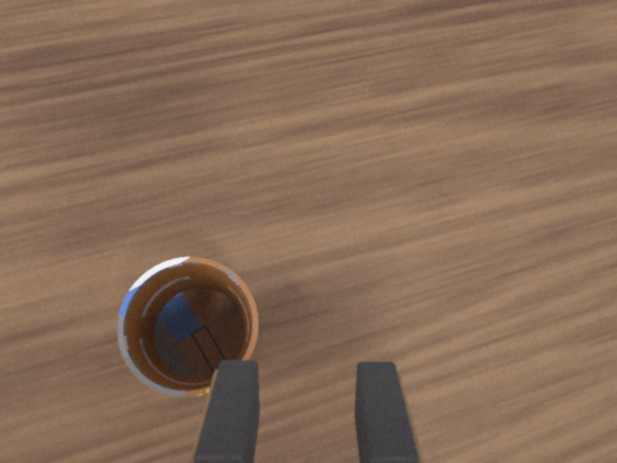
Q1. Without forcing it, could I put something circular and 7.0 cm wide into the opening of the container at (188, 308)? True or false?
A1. False

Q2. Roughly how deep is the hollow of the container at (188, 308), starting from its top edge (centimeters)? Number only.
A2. 5.7

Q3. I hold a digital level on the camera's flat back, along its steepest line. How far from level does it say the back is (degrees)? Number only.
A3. 16

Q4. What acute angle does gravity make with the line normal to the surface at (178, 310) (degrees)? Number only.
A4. 0

